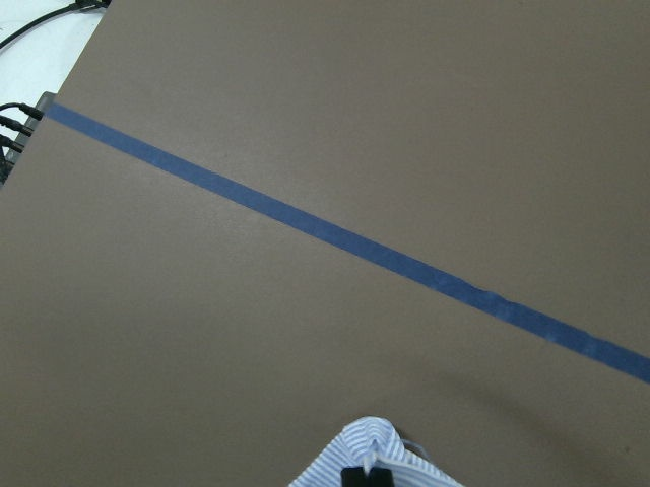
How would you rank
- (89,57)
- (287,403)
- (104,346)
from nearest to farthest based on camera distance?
(287,403), (104,346), (89,57)

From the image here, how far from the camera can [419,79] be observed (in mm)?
251

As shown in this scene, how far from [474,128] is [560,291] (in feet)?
0.296

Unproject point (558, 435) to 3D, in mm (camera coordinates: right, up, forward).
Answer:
(99, -83, 200)

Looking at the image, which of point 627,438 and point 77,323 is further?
point 77,323

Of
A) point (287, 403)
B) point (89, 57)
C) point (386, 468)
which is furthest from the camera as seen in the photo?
point (89, 57)

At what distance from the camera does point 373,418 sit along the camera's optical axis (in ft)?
0.691

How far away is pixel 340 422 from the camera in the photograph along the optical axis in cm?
21.6

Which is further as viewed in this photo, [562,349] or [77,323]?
[77,323]

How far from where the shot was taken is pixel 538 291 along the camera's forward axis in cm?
21.6

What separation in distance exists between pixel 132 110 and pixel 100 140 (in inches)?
1.03

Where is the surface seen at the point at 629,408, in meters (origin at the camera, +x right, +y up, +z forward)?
(0.128, -0.071, 0.198)

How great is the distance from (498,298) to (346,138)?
0.366 ft

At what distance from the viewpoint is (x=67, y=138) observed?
0.919 ft

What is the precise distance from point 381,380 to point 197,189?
5.52 inches

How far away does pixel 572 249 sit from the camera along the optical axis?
0.714 feet

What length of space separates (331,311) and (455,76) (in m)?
0.140

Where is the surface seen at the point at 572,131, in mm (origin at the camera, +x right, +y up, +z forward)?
(121, 55, 231)

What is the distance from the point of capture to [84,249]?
26.0 centimetres

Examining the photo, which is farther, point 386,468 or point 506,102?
point 506,102

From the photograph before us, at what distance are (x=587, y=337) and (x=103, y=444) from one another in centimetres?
23.5

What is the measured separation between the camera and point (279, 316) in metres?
0.233

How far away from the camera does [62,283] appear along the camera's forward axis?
25.8 centimetres
